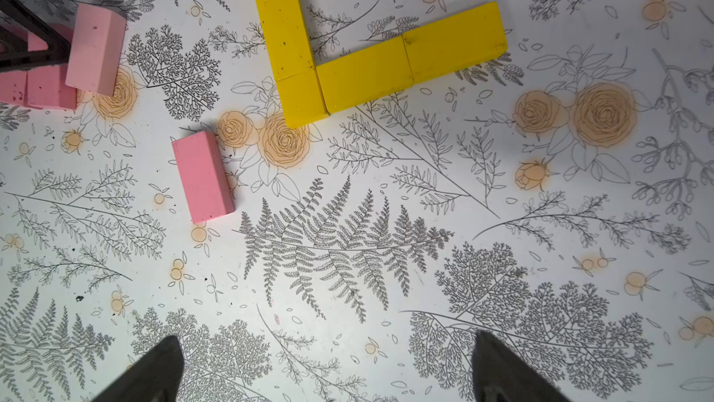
Query: How far across, left or right, is the pink block at (196, 151) from the jaws? No need to be exact.
Result: 10 centimetres left
Query: How far forward until the jaws are level with the matte pink brick at (48, 92)? No need to be exact.
Result: ~18 centimetres
Query: Does the end effector have to travel left to line up with the matte pink brick at (48, 92)?
Result: yes
